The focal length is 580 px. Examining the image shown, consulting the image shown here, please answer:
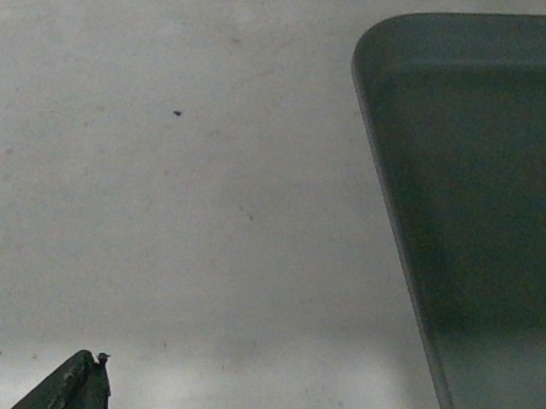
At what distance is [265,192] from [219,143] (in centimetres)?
2.5

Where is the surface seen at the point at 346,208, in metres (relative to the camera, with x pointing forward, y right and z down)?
(0.170, 0.021, 0.001)

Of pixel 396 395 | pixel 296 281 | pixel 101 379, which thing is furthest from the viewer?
pixel 296 281

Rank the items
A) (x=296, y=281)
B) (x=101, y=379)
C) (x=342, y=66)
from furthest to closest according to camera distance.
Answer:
1. (x=342, y=66)
2. (x=296, y=281)
3. (x=101, y=379)

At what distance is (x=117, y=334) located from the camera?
0.139 metres

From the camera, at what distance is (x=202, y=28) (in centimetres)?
22.9

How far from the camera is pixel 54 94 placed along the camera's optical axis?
0.647 feet

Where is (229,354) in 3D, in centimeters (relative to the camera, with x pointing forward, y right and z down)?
(13.6, -1.0, 3.6)

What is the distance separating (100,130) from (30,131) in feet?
0.069

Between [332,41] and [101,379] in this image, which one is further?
[332,41]

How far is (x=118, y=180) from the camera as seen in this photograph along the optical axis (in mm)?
173

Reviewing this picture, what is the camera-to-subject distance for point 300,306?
0.479 ft

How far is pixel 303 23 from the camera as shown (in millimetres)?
236

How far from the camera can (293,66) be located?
0.707 feet

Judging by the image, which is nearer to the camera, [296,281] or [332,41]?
[296,281]

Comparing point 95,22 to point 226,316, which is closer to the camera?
point 226,316

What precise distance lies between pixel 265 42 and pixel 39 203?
107mm

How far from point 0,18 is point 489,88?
0.184 m

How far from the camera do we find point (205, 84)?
0.206 metres

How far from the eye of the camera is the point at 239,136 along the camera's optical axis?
0.188m

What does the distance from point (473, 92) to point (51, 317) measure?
6.14 inches

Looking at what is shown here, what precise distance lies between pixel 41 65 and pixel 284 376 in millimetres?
142

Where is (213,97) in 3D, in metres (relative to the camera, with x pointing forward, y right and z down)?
(0.201, -0.020, -0.036)
